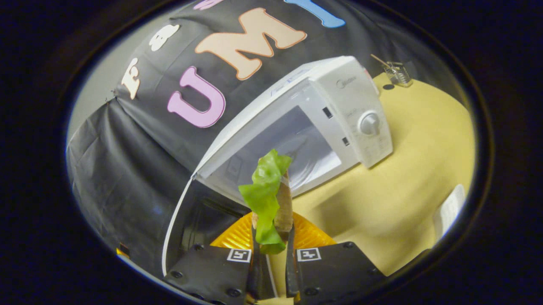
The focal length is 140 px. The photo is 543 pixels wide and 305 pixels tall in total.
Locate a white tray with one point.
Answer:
(450, 208)

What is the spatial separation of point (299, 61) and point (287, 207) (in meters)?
0.52

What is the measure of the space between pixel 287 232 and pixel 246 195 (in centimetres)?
4.9

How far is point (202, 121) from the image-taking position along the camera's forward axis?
21.92 inches

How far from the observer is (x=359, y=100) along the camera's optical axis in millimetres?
154

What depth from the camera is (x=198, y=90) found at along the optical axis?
459 mm

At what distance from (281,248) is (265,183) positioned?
0.211 ft

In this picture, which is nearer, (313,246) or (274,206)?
(313,246)

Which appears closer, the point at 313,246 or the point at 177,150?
the point at 313,246

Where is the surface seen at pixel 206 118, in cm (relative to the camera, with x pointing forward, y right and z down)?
(54.7, -29.0, -17.8)

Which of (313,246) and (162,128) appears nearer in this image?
(313,246)

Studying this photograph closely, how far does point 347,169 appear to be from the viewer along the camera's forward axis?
0.28 meters

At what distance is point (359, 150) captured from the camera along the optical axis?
21.8 cm

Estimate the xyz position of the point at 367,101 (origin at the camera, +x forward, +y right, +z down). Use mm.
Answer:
(152, 143, -87)

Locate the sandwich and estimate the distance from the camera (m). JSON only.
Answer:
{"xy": [269, 199], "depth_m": 0.102}

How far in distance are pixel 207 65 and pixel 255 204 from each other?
1.897 ft

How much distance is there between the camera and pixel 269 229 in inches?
3.52

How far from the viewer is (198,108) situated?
0.52 metres

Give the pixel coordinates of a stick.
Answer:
(381, 61)

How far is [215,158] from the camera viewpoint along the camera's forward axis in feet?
0.81
